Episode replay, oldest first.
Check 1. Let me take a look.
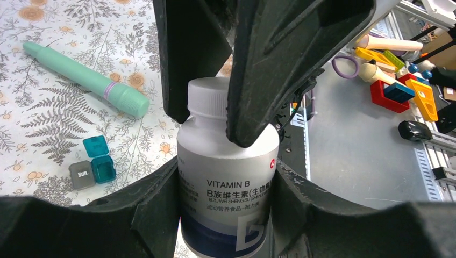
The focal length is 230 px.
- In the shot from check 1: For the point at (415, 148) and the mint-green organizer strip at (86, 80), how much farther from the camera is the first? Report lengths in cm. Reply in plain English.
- 22.9 centimeters, approximately.
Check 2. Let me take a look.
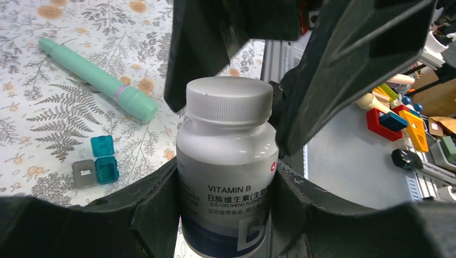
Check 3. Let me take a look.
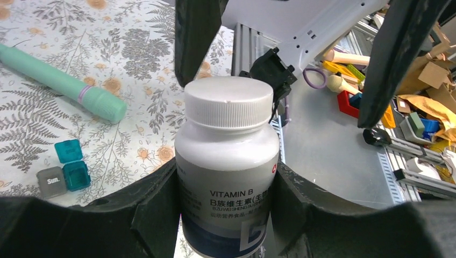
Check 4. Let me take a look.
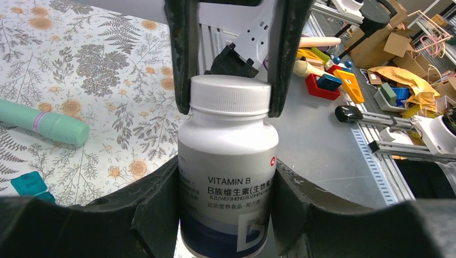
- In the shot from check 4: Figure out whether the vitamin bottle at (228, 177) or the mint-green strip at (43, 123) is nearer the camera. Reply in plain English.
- the vitamin bottle
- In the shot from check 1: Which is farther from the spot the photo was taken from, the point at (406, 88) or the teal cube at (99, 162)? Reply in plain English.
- The point at (406, 88) lies farther out.
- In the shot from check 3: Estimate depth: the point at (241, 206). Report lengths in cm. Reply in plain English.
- 10.2 centimeters or so.
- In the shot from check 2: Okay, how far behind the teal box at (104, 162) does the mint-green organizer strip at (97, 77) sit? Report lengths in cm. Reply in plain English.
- Around 5.4 centimeters deeper.
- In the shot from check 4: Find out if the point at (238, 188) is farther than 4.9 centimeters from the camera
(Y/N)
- Y
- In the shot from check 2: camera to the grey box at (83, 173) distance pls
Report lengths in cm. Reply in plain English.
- I'd estimate 32.7 centimeters.
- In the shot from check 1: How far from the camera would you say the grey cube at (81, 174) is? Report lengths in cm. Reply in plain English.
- It's about 33.4 centimeters away.
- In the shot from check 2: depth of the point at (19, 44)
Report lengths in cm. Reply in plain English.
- About 40.5 centimeters.
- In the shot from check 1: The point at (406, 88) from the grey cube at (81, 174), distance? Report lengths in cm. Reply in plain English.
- They're about 76.9 centimeters apart.
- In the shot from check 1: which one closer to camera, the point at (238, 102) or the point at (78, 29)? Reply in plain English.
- I'd say the point at (238, 102).
